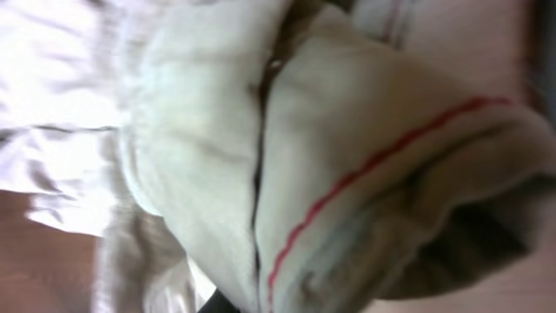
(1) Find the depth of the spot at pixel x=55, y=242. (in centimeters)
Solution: The z-distance from the camera to the spot at pixel x=55, y=242 is 41.2 centimeters.
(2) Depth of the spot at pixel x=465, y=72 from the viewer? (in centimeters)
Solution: The spot at pixel x=465, y=72 lies at roughly 16.5 centimeters from the camera.
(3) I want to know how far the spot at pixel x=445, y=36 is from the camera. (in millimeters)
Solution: Looking through the camera, the spot at pixel x=445, y=36 is about 162 millimeters away.
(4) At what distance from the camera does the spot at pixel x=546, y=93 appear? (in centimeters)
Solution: The camera sees the spot at pixel x=546, y=93 at a depth of 15.0 centimeters.
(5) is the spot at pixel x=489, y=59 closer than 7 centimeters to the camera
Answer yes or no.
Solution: no
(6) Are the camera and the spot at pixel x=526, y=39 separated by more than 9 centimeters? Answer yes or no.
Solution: yes
